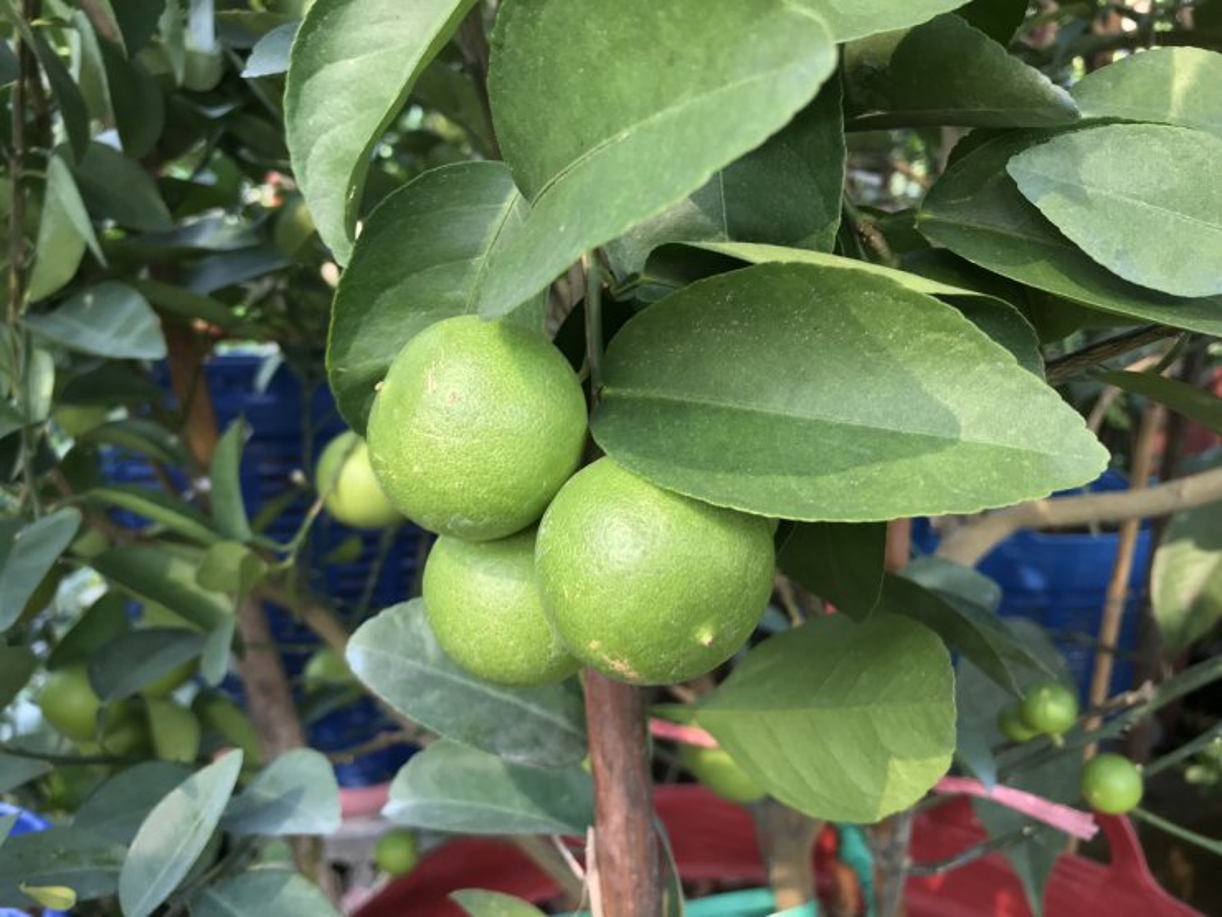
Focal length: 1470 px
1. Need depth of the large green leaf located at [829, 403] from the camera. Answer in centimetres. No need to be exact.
25 centimetres.
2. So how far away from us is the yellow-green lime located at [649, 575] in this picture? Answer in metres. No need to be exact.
0.27 metres.
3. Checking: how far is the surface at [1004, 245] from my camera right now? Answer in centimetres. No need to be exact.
28 centimetres.
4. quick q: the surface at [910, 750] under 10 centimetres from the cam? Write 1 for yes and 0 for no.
0
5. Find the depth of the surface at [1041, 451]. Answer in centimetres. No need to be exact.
24 centimetres.
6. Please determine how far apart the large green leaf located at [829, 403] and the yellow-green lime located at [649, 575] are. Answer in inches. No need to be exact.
2 inches.
